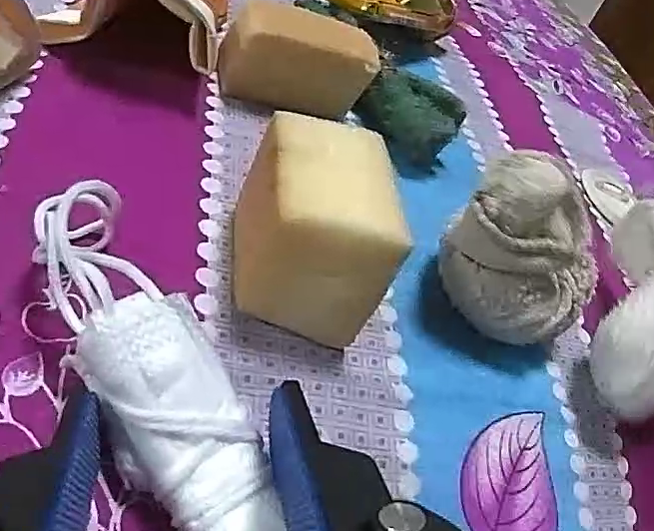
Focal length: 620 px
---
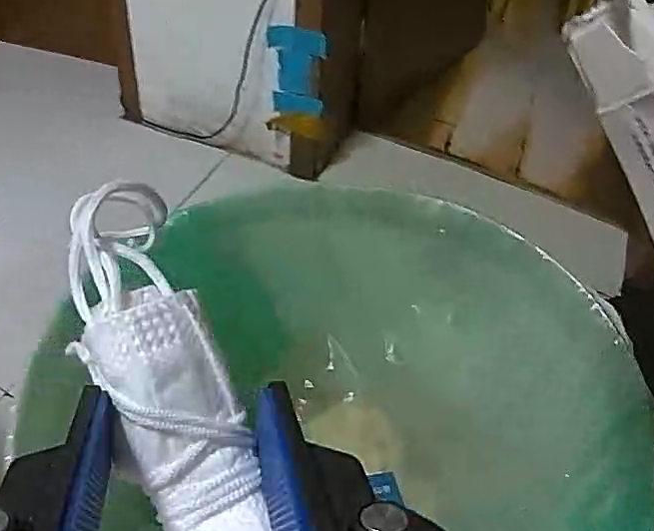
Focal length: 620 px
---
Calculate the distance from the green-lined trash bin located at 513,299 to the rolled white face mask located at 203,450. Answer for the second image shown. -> roughly 20.8 centimeters
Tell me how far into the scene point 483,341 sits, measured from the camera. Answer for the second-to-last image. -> roughly 19.1 centimeters
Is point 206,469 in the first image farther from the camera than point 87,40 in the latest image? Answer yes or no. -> no
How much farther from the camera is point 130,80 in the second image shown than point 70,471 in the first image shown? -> 135.3 centimeters
